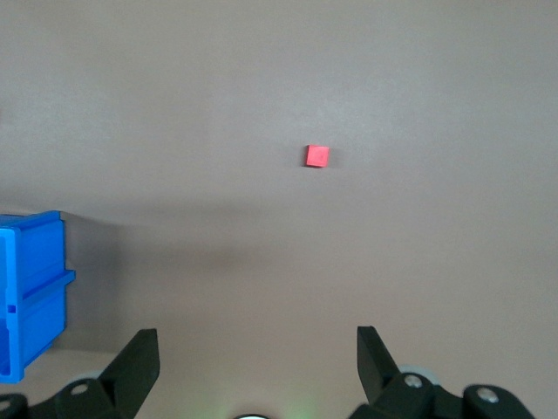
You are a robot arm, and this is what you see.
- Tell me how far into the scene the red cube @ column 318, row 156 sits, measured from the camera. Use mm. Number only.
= 590
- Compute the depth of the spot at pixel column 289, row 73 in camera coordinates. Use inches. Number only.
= 23.5
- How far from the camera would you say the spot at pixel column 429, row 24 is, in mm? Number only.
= 585
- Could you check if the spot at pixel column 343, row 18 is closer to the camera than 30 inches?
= Yes.
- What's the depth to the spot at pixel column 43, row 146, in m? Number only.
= 0.611
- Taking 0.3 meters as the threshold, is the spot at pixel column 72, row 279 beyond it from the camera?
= Yes.
